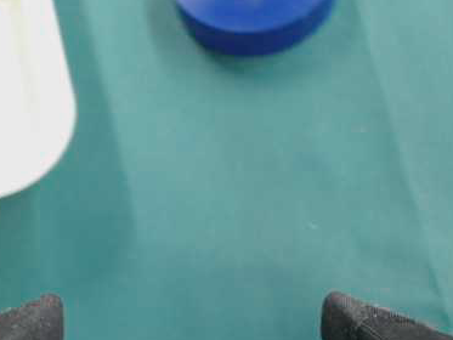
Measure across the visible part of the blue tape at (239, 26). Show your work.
Physical size ≈ 5.6 cm
Edge pixels: (187, 26), (318, 26)
Size in the image = 318 - 187 = 131 px
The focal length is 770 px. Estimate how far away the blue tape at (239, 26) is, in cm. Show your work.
Depth = focal length · physical size / size in the image = 770 · 5.6 / 131 = 32.9 cm
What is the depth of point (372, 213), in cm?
30.4
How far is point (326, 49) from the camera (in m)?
0.33
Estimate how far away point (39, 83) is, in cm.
30.4
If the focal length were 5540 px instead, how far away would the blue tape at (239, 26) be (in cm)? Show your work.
Depth = focal length · physical size / size in the image = 5540 · 5.6 / 131 = 236.8 cm
